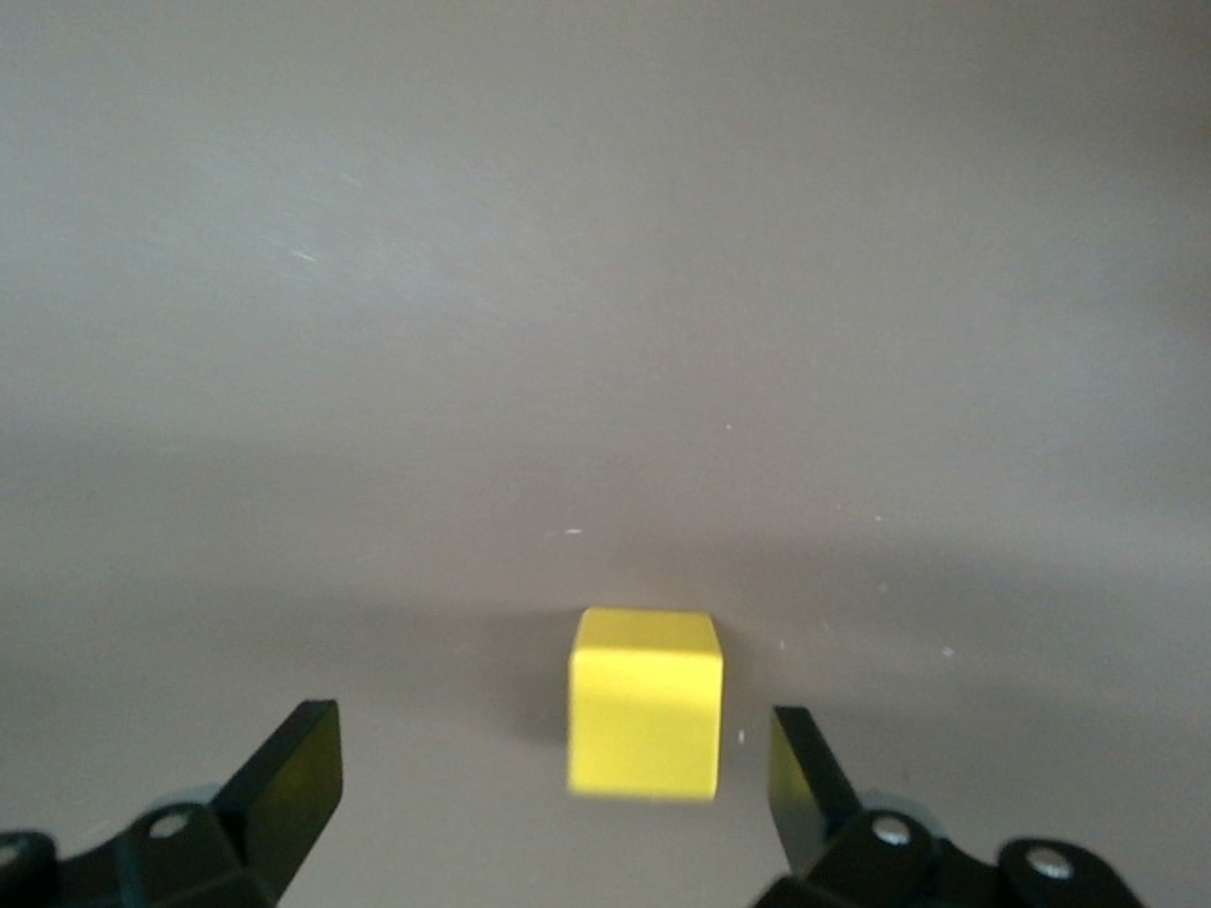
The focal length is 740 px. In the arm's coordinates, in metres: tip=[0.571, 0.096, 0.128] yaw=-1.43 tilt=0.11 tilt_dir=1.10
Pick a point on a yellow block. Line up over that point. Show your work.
Yellow block: pixel (646, 672)
Where the gripper would land: (607, 590)
Gap right in the image ≈ 0.016 m
Gap up in the image ≈ -0.016 m
Image right, in the arm's axes = (cos(yaw), sin(yaw)) = (cos(-1.43), sin(-1.43)) = (0.140, -0.990)
Image up, in the arm's axes = (-sin(yaw), cos(yaw)) = (0.990, 0.140)
Move = gap right × image right + gap up × image up = 0.016 × (0.140, -0.990) + (-0.016) × (0.990, 0.140) = (-0.014, -0.018) m
Target = tip + move = (0.571, 0.096) + (-0.014, -0.018) = (0.557, 0.078) m
Length of the move = √((-0.014)² + (-0.018)²) = 0.023 m
Lined up to begin with (within 0.02 m)? 0.023 ≥ 0.02, so no
